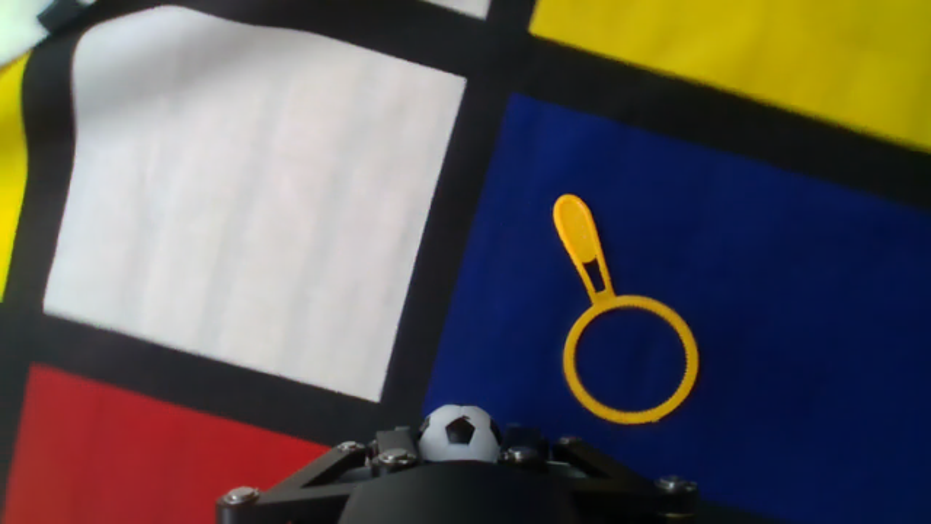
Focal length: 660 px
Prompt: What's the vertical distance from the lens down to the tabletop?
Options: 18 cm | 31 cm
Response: 31 cm

